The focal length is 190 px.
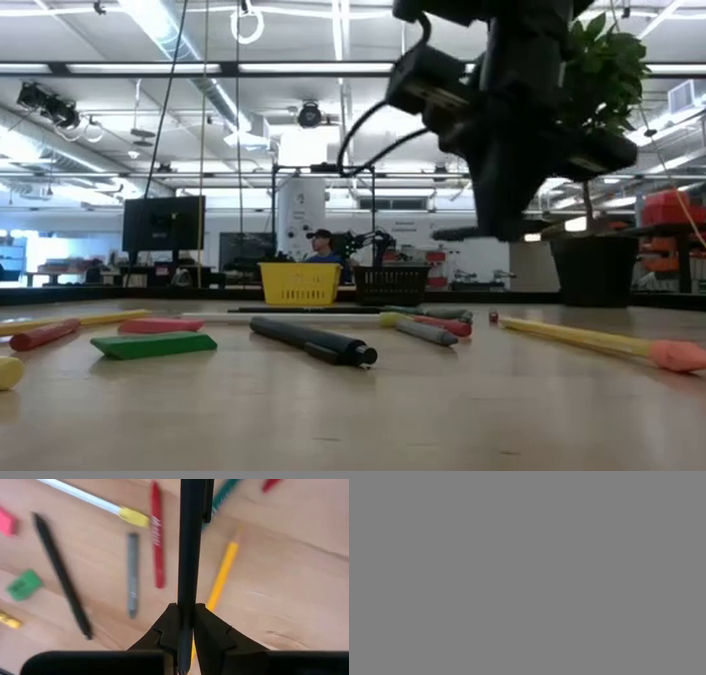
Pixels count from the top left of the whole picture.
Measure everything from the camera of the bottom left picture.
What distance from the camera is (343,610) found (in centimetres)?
14.7

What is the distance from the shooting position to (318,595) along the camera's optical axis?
0.484 feet

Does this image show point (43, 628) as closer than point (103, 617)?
No

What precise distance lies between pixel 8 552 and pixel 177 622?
0.759 feet

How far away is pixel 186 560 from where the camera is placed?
0.087m

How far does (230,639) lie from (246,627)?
118mm

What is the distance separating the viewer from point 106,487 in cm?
15.5

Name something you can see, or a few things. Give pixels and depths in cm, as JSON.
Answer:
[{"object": "orange-yellow pencil", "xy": [222, 578], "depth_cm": 15.6}, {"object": "short red crayon", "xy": [157, 533], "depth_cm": 15.7}, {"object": "short grey crayon", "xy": [134, 574], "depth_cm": 17.7}]

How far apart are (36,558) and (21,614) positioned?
3.68 inches

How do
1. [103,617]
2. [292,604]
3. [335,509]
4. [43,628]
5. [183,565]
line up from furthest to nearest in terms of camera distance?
[43,628] → [103,617] → [292,604] → [335,509] → [183,565]

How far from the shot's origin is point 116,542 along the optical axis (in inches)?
6.73

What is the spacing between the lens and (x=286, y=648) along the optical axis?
0.169 meters

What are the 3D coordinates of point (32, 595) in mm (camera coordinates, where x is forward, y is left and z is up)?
(220, 172, -22)

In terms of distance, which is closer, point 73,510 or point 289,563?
point 289,563

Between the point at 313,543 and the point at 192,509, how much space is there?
0.109 metres

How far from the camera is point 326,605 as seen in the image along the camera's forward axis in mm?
149

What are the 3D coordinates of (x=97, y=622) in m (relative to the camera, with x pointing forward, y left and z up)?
(0.211, 0.088, -0.052)

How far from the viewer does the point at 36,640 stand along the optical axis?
250 mm
